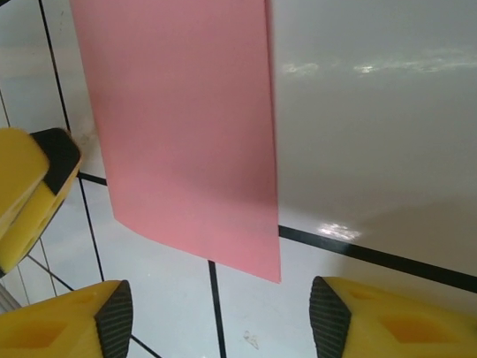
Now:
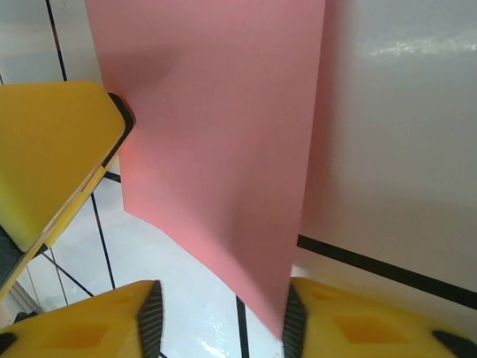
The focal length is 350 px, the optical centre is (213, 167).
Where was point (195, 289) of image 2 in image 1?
[176, 279]
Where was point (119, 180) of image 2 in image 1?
[107, 186]
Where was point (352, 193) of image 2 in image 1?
[293, 179]
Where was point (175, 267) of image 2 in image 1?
[158, 260]
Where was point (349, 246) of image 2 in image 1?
[294, 224]
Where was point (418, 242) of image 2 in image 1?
[342, 216]
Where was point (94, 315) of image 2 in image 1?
on the gripper
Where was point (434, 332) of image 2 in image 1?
on the gripper
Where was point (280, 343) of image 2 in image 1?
[247, 319]
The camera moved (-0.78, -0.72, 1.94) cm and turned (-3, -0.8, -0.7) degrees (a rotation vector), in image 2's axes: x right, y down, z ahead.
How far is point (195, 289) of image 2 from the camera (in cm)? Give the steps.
Match in image 1: (176, 279)
Lens distortion: small
Without the rotation = (176, 279) rotated by (3, 0.8, 0.7) degrees = (180, 259)
Parallax in y = 259 − 289 = -30 px
Pixels from centre = 259 − 167 = 92 px
Depth = (focal length × move down − pixels from centre × move ahead) / parallax = (350 × (-0.72) − 92 × 1.94) / (-30) = (-252 − 178.48) / (-30) = -430.48 / (-30) = 14.3 cm
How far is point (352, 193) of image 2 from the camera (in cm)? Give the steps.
Match in image 1: (293, 179)
Lens distortion: small
Without the rotation = (293, 179) rotated by (3, 0.8, 0.7) degrees = (298, 162)
Parallax in x = 298 − 352 = -54 px
Pixels from centre = 298 − 213 = 85 px
Depth = (focal length × move right − pixels from centre × move ahead) / parallax = (350 × (-0.78) − 85 × 1.94) / (-54) = (-273 − 164.9) / (-54) = -437.9 / (-54) = 8.1 cm
